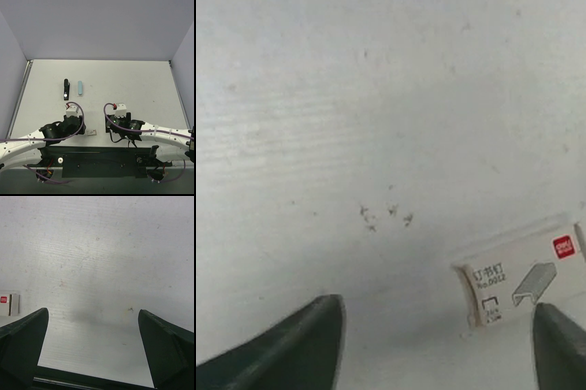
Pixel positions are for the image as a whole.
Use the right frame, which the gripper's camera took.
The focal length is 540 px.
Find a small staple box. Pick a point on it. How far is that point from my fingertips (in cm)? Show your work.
Where the fingertips would meet: pixel (434, 313), depth ≈ 14.9 cm
Small staple box: pixel (530, 282), depth ≈ 24.3 cm
Forward = object depth − fingertip depth = 24.3 − 14.9 = 9.4 cm
Right of the fingertips ≈ 4.0 cm
Down from the fingertips ≈ -0.3 cm
Straight-line distance = √(forward² + right² + down²) = √(9.4² + 4.0² + (-0.3)²) = 10.2 cm
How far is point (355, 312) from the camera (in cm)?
22.3
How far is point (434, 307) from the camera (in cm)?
23.2
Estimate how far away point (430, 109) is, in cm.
22.5
